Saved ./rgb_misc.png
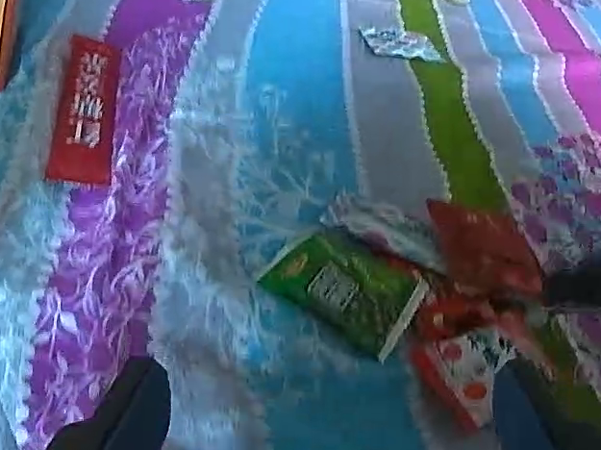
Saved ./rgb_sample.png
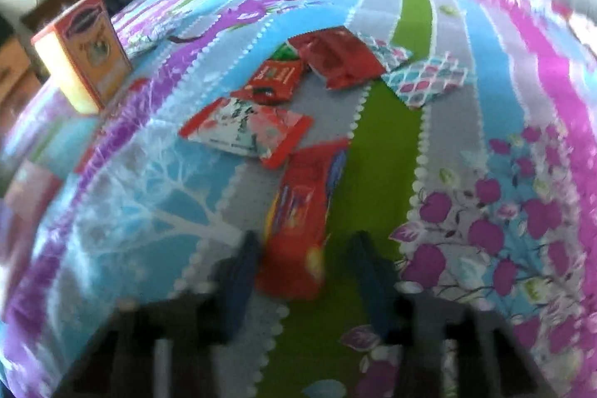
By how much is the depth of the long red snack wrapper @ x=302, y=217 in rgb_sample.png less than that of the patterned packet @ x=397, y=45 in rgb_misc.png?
38.3 cm
